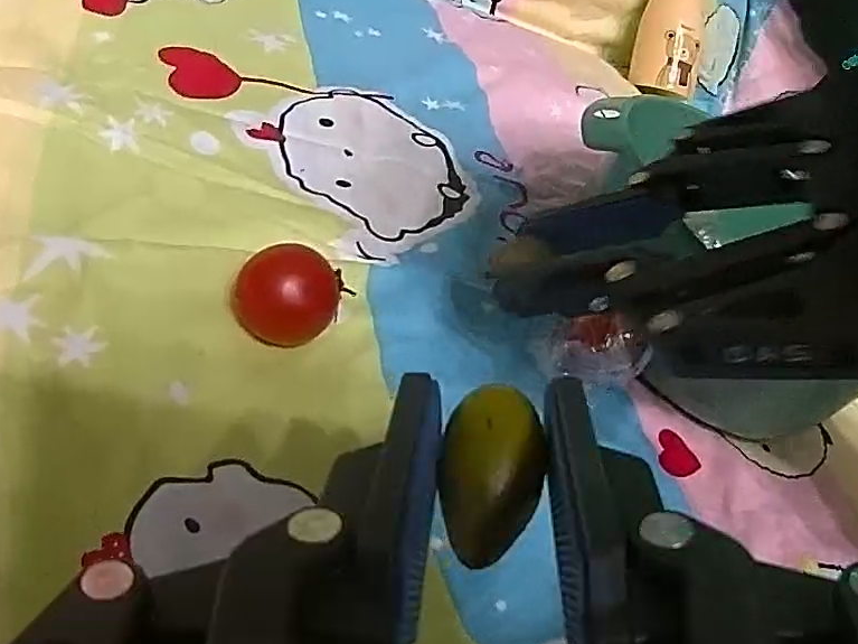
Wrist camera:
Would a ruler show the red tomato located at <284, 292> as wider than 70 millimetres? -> Nope
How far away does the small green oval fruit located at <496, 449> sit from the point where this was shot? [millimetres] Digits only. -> 105
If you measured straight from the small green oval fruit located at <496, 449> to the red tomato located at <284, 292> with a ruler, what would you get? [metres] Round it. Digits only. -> 0.12
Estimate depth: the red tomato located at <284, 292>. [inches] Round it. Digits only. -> 8
